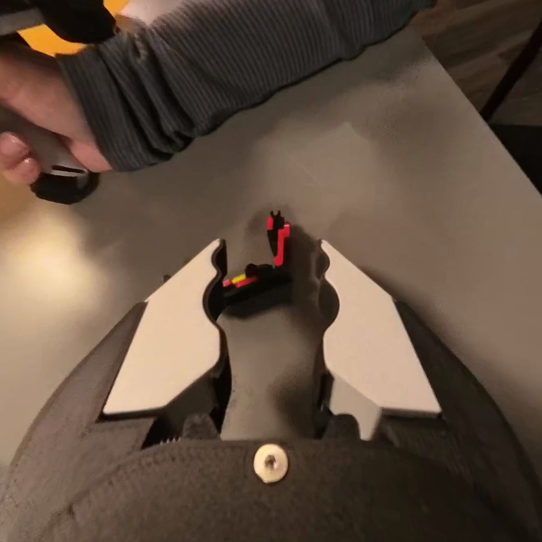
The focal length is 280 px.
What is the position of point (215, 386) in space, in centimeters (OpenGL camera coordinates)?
(-1.4, -2.9, -7.0)

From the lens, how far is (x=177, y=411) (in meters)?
0.063

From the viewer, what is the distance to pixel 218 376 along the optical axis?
0.230ft

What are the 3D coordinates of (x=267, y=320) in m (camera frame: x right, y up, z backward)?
(-0.002, -0.029, -0.163)

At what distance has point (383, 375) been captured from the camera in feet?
0.228

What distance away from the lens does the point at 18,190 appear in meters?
0.224

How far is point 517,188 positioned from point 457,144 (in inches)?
1.77

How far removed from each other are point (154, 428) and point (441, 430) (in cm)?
6.1

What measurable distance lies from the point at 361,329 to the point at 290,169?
142 mm

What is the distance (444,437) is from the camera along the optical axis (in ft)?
0.188

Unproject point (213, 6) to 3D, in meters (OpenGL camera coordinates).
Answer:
(-0.034, 0.158, -0.170)

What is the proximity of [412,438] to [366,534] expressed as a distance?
2.2 centimetres

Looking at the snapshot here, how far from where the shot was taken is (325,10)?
17.7 centimetres

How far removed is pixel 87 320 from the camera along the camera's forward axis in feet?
0.589

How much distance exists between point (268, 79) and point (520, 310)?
210 mm

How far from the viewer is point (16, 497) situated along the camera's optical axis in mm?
49

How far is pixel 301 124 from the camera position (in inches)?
8.09
